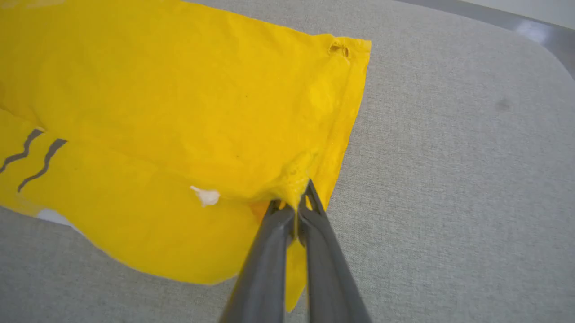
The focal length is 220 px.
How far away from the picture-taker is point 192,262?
14.5cm

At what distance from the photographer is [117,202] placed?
15.0 centimetres

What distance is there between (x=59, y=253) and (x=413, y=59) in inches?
14.18

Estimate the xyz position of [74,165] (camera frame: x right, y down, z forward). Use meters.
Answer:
(-0.154, 0.002, 0.155)

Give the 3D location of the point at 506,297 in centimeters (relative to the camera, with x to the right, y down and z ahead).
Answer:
(16.0, 9.9, 15.3)

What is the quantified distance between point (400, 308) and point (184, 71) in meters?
0.260

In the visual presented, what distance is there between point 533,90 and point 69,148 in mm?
454

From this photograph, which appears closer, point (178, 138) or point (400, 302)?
point (400, 302)

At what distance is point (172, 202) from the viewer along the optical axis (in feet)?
0.508

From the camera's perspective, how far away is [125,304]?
0.144 metres

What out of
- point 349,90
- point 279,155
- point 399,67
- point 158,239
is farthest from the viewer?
point 399,67

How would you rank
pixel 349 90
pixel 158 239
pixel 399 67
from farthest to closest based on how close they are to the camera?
pixel 399 67 > pixel 349 90 > pixel 158 239

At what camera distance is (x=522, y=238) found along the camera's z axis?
0.169 metres

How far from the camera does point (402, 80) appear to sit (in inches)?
8.73

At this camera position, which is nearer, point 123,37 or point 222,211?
point 222,211

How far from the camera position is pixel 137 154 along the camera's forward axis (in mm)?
172

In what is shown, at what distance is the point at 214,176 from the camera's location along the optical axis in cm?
16.7

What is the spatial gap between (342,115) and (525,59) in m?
0.277

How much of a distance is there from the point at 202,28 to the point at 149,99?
10.0 centimetres

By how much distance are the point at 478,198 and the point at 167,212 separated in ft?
0.791

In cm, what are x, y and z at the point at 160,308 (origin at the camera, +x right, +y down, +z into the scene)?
(-8.4, 9.8, 14.4)

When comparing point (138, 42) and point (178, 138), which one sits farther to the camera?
point (138, 42)

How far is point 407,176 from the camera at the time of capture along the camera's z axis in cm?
18.0
